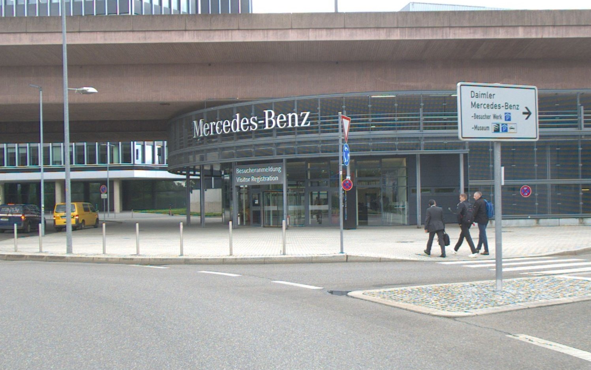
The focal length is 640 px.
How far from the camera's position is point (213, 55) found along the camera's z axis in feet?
128

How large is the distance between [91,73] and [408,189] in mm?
21025

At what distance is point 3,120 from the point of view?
46566mm

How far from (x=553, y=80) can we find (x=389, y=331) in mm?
36946

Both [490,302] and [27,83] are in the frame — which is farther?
[27,83]

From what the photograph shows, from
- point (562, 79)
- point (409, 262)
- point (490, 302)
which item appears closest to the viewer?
point (490, 302)

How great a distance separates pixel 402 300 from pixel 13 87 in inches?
1459

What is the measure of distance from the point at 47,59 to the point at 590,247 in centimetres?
3257

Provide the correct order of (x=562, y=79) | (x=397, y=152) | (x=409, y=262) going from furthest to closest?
1. (x=562, y=79)
2. (x=397, y=152)
3. (x=409, y=262)

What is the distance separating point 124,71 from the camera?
40.6 meters

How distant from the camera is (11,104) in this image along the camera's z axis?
40.9 meters

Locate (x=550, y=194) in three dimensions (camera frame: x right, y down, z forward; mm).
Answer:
(14501, 497, 35906)

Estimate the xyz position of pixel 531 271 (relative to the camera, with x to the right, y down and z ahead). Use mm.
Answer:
(5274, 1838, 14132)

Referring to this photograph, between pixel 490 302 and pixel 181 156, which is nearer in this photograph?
pixel 490 302

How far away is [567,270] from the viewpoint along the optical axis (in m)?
13.9

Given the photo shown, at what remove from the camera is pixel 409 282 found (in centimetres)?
1254

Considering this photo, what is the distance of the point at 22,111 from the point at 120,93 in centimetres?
773

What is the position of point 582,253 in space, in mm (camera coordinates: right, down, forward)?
(8610, 1971, 18916)

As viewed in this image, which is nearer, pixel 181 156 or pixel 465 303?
pixel 465 303

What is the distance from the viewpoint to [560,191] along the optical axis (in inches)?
1371

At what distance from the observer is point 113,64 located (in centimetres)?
4033

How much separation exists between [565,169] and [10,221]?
3460 centimetres

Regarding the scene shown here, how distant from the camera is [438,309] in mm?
9029
